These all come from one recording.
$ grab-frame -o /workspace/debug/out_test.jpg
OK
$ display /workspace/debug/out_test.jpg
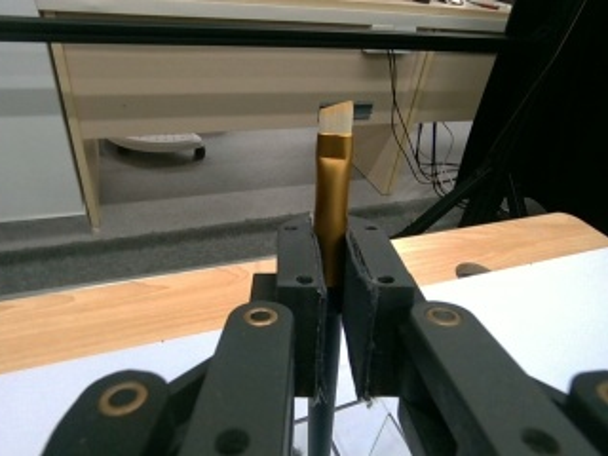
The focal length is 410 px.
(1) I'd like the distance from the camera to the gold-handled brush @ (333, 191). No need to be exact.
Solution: 0.10m
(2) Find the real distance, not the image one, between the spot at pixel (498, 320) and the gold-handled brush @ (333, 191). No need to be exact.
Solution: 0.36m
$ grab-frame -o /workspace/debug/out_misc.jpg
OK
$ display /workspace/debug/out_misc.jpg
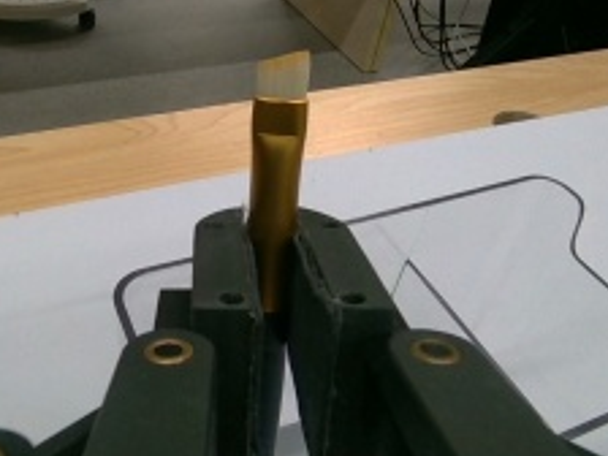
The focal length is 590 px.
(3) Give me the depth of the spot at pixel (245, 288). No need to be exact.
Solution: 0.08m
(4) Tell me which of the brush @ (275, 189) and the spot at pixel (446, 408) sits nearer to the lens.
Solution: the spot at pixel (446, 408)
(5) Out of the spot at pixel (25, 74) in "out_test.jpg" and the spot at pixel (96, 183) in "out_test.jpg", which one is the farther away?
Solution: the spot at pixel (96, 183) in "out_test.jpg"
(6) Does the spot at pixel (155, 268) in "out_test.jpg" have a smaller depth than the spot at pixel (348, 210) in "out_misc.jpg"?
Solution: no
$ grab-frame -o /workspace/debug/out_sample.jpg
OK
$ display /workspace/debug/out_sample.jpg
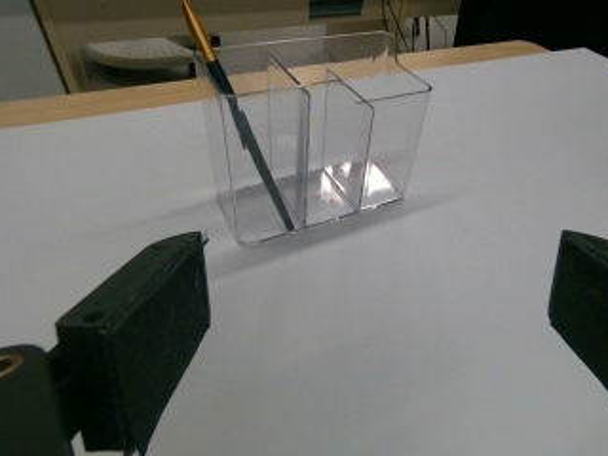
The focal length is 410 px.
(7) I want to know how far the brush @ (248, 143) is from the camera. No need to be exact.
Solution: 0.21m
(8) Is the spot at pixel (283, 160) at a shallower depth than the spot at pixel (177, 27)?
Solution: yes
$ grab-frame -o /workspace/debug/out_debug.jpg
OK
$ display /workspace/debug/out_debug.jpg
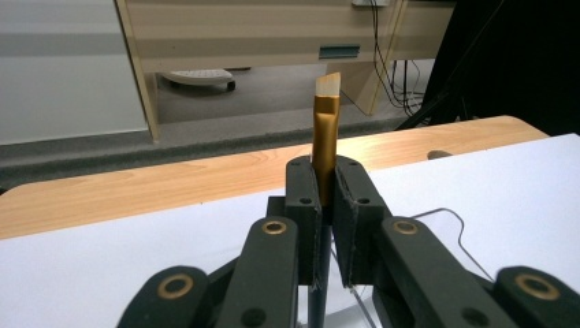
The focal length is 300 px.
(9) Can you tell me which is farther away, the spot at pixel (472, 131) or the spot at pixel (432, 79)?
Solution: the spot at pixel (432, 79)
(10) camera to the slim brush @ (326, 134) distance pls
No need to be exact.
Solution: 0.10m
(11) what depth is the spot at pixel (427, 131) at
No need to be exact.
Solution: 0.49m
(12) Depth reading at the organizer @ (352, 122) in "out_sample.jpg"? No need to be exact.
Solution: 0.23m
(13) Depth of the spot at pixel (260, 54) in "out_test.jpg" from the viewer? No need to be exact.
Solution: 1.24m
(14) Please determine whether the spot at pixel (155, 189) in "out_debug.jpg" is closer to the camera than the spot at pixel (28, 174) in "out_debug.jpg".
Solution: yes
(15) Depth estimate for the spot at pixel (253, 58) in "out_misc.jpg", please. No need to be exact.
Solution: 1.67m
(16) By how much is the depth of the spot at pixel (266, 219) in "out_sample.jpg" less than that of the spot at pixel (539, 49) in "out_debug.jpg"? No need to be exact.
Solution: 0.92m
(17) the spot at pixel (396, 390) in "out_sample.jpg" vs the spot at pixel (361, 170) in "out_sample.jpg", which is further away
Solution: the spot at pixel (361, 170) in "out_sample.jpg"
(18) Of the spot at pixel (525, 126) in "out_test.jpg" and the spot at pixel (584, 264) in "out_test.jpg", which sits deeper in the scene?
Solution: the spot at pixel (525, 126) in "out_test.jpg"
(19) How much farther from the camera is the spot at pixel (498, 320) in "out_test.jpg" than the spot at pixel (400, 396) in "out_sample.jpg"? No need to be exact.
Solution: 0.21m
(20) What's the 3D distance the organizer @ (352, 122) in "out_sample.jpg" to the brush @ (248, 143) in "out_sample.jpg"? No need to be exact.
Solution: 0.06m
